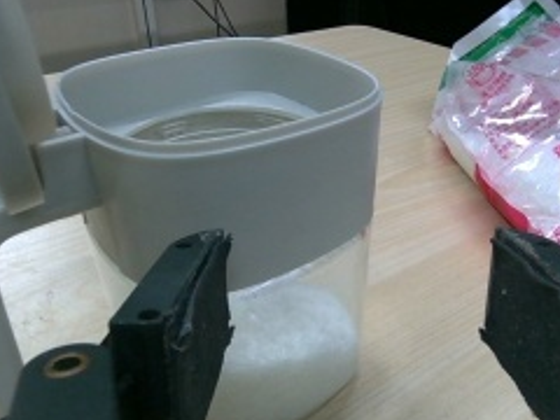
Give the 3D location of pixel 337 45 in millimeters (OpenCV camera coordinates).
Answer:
(66, -187, 580)

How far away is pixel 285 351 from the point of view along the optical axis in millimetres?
141

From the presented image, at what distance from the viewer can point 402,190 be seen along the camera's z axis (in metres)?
0.292

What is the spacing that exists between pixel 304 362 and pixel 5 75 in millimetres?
106

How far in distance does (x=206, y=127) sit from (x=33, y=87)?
83mm

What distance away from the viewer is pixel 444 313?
202mm

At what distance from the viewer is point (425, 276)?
223mm

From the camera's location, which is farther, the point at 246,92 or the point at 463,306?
the point at 463,306

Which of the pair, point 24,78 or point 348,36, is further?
point 348,36

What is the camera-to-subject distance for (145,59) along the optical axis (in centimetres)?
15.2

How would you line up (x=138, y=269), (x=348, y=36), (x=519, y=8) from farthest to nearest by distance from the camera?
1. (x=348, y=36)
2. (x=519, y=8)
3. (x=138, y=269)

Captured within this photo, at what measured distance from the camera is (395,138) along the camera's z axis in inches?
14.06

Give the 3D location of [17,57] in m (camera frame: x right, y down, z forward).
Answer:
(-0.036, -0.021, 0.073)

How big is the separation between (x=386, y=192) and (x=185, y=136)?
0.535 ft

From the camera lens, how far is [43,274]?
0.244 m

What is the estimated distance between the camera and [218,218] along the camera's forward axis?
0.108 meters

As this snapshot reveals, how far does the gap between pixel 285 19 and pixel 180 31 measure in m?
0.359

